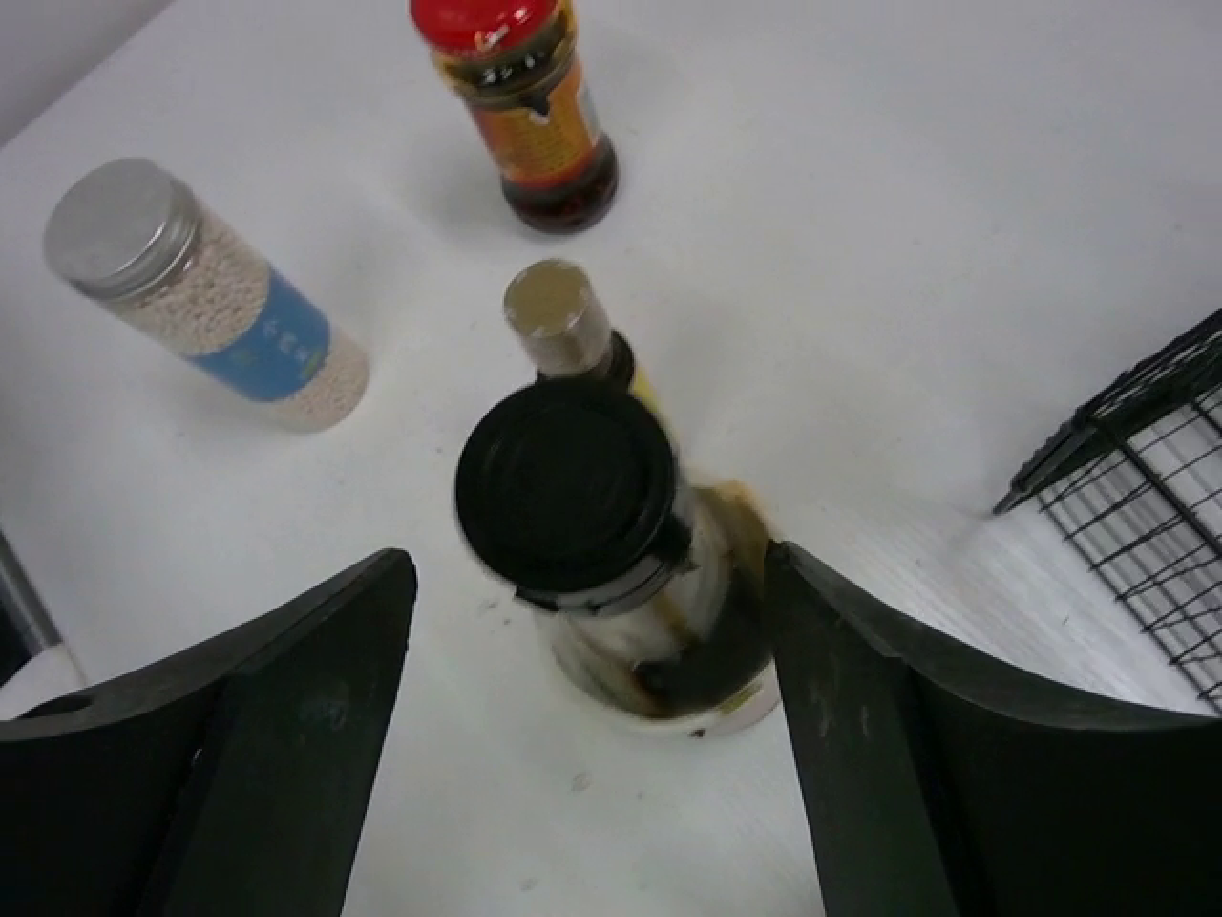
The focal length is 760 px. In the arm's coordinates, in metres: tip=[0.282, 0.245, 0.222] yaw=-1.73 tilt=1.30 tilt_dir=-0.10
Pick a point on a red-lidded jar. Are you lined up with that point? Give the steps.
Red-lidded jar: at (503, 52)
Where the gripper would land if lowered straight down: (588, 561)
Offset right in the image ≈ -0.049 m
Offset up in the image ≈ 0.231 m
Image right, in the arm's axes = (cos(yaw), sin(yaw)) = (cos(-1.73), sin(-1.73)) = (-0.159, -0.987)
Image up, in the arm's axes = (-sin(yaw), cos(yaw)) = (0.987, -0.159)
Move = offset right × image right + offset up × image up = -0.049 × (-0.159, -0.987) + 0.231 × (0.987, -0.159) = (0.236, 0.012) m
Goal = tip + move = (0.282, 0.245) + (0.236, 0.012) = (0.518, 0.257) m
Length of the move = √(0.236² + 0.012²) = 0.236 m
Lined up (within 0.02 m)? 0.236 ≥ 0.02, so no
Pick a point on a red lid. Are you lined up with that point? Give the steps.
Red lid: at (461, 27)
Where the gripper would land if lowered straight down: (588, 561)
Offset right in the image ≈ -0.064 m
Offset up in the image ≈ 0.236 m
Image right, in the arm's axes = (cos(yaw), sin(yaw)) = (cos(-1.73), sin(-1.73)) = (-0.159, -0.987)
Image up, in the arm's axes = (-sin(yaw), cos(yaw)) = (0.987, -0.159)
Move = offset right × image right + offset up × image up = -0.064 × (-0.159, -0.987) + 0.236 × (0.987, -0.159) = (0.243, 0.026) m
Goal = tip + move = (0.282, 0.245) + (0.243, 0.026) = (0.525, 0.271) m
Length of the move = √(0.243² + 0.026²) = 0.244 m
Lined up (within 0.02 m)? 0.244 ≥ 0.02, so no
